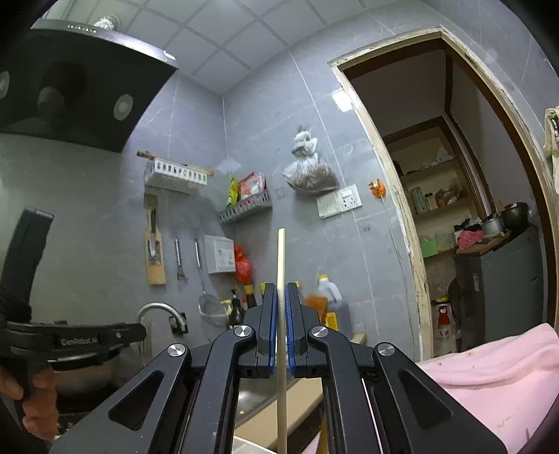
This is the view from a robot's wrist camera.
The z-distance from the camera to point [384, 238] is 68.5 centimeters.
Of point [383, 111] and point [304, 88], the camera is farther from point [383, 111].
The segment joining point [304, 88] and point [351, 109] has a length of 30.5 centimeters.
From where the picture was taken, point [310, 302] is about 74.3 centimeters away.
